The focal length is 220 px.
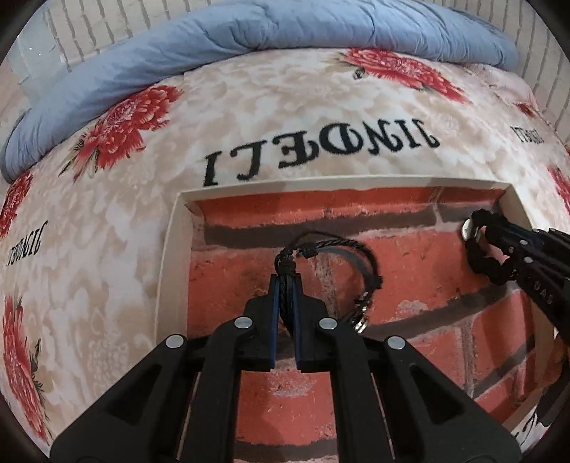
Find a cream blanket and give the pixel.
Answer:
(249,106)

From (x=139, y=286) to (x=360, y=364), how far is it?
6.62 inches

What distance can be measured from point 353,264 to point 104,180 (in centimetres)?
30.7

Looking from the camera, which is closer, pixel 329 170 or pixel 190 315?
pixel 190 315

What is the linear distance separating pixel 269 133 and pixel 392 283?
0.612 ft

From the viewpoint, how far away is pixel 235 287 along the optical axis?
14.2cm

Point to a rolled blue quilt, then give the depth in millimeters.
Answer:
(249,38), 339 millimeters

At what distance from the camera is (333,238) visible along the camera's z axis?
6.16 inches

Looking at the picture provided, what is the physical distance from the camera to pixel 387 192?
0.514 feet

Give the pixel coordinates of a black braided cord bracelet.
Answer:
(341, 249)

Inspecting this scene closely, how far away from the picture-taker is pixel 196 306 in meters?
0.14

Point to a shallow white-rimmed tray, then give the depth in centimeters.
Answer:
(171, 249), 12.8 centimeters

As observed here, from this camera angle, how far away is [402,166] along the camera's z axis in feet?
0.63

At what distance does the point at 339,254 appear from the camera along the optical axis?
150mm

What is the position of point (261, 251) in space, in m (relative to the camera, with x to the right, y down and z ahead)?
(-0.017, 0.018, 0.154)

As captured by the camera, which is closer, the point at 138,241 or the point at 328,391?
the point at 328,391

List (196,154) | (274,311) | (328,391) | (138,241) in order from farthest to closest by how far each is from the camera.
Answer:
1. (196,154)
2. (138,241)
3. (328,391)
4. (274,311)

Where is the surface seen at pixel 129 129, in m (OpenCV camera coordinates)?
(-0.255, -0.160, 0.267)

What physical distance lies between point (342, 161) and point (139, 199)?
0.20 m

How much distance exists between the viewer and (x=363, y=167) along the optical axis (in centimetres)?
19.0

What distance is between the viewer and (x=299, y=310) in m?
0.09
